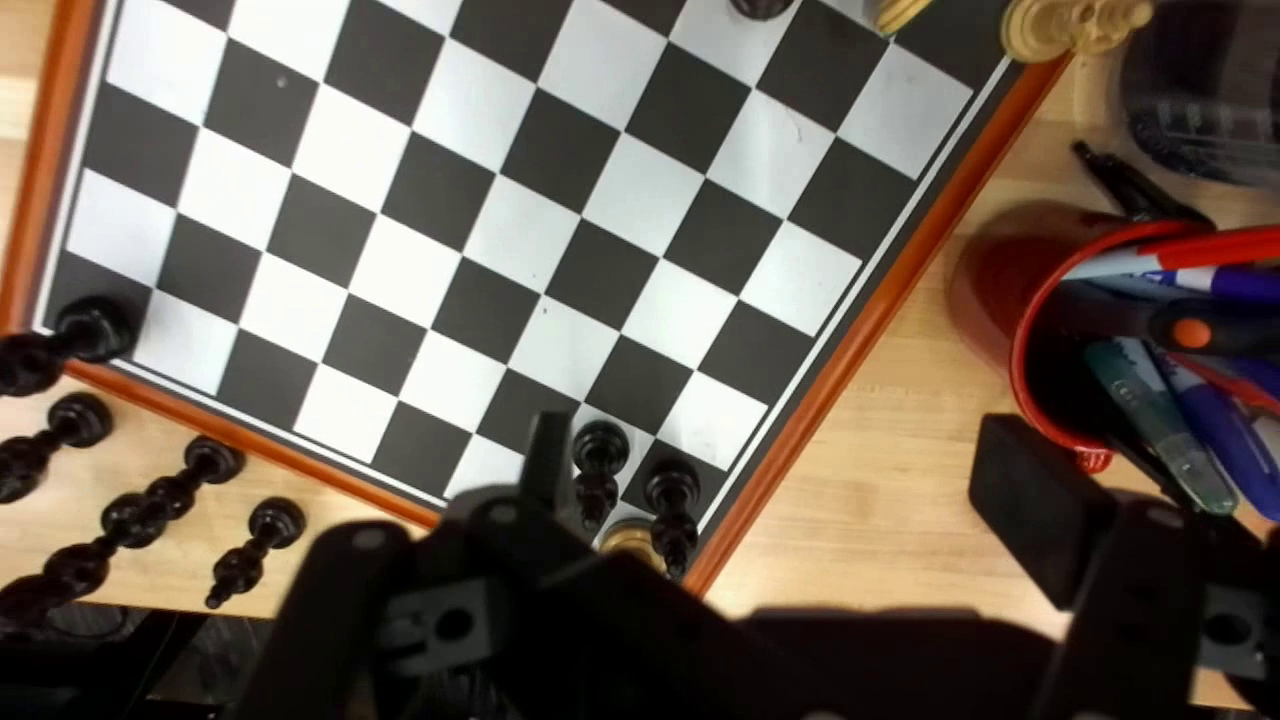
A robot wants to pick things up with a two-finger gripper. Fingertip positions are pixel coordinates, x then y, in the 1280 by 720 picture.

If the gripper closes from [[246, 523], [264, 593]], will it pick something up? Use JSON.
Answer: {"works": true}

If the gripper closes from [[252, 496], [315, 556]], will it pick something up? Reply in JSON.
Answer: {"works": false, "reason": "misses"}

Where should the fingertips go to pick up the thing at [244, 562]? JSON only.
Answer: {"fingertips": [[218, 532], [276, 585]]}

